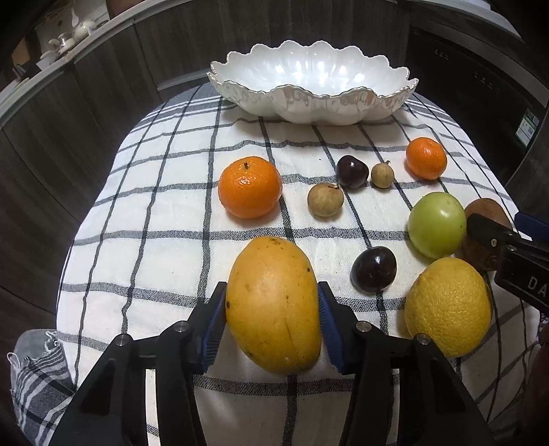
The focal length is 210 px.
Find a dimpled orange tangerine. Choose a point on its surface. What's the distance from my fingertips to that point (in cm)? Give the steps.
Where the fingertips would meet: at (271, 287), depth ≈ 13.1 cm
Dimpled orange tangerine: at (249, 187), depth ≈ 13.6 cm
Ahead = object depth − fingertip depth = 13.6 − 13.1 = 0.5 cm
Right of the fingertips ≈ -1.4 cm
Down from the fingertips ≈ -6.5 cm
Total distance = √(ahead² + right² + down²) = √(0.5² + (-1.4)² + (-6.5)²) = 6.7 cm
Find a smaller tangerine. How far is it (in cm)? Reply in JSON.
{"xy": [426, 158], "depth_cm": 15.1}
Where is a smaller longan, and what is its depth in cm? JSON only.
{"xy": [382, 175], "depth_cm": 15.8}
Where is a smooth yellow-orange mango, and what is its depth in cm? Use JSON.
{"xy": [273, 309], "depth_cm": 9.0}
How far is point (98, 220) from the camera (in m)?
0.178
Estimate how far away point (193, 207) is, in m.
0.173
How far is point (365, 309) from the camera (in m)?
0.118
